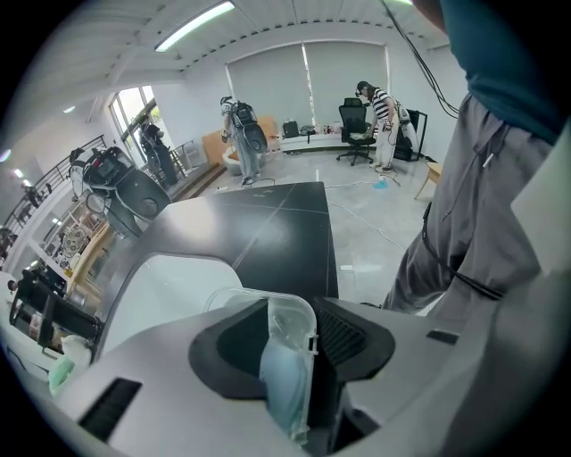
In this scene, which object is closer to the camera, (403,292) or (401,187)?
(403,292)

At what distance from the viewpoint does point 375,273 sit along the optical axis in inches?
31.77

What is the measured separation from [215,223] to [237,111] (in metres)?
2.17

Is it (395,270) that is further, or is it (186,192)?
(186,192)

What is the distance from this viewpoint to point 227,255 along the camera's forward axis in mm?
171

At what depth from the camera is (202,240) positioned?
0.664 ft

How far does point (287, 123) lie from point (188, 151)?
2.76m

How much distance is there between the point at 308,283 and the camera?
12.6 cm

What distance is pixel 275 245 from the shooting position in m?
0.17

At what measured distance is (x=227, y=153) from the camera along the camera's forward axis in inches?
101.03

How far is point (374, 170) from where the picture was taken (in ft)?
5.94

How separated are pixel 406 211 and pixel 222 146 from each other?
4.00 metres

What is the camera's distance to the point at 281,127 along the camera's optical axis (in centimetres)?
275.8

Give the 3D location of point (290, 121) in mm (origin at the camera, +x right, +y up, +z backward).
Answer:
(79, 2545, -2605)

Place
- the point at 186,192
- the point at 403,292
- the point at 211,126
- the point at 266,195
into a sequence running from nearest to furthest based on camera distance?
the point at 266,195 → the point at 403,292 → the point at 186,192 → the point at 211,126

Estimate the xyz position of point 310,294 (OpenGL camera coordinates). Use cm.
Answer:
(2.3, -6.1, -11.9)

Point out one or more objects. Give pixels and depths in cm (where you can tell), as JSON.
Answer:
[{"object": "white sink", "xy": [170, 286]}, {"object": "black slab", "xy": [267, 231], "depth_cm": 18.5}, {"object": "clear plastic box", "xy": [291, 357]}]

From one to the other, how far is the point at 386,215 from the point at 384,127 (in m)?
1.48
